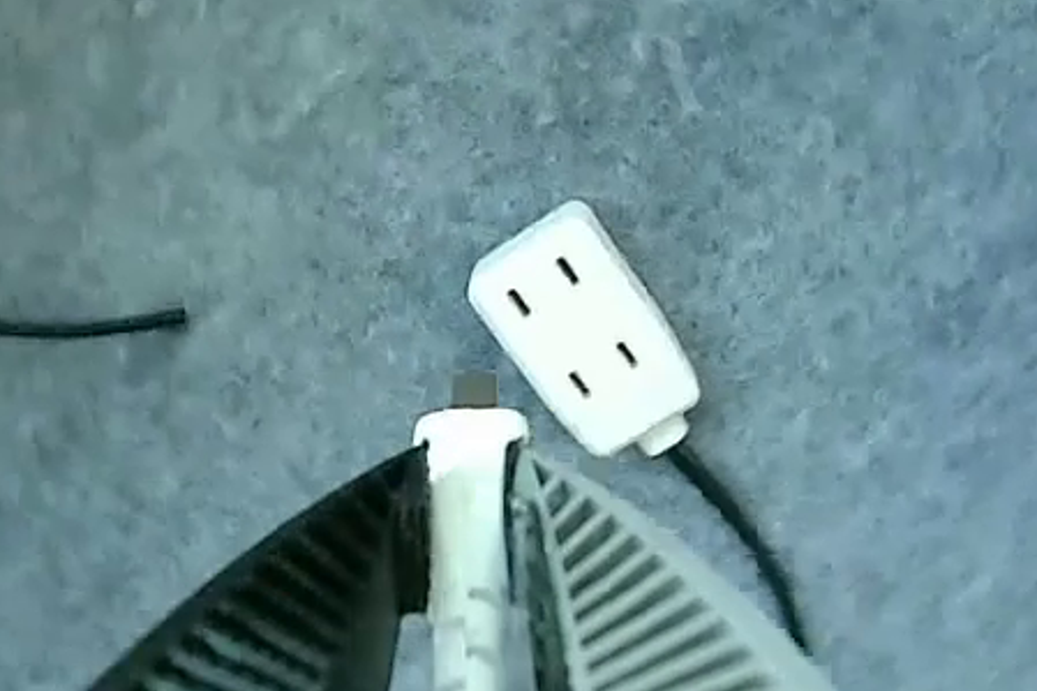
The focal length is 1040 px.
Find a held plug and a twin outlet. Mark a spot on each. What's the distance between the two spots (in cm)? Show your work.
Held plug: pixel (467, 562), depth ≈ 13.3 cm
Twin outlet: pixel (583, 333), depth ≈ 21.6 cm
Difference in the image plane ≈ 3.6 cm
Depth difference = 21.6 − 13.3 = 8.3 cm
Distance = √(difference in the image plane² + depth difference²) = √(3.6² + 8.3²) = 9.0 cm
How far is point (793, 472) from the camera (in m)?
0.238
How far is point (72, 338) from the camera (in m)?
0.249
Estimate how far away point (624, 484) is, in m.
0.243
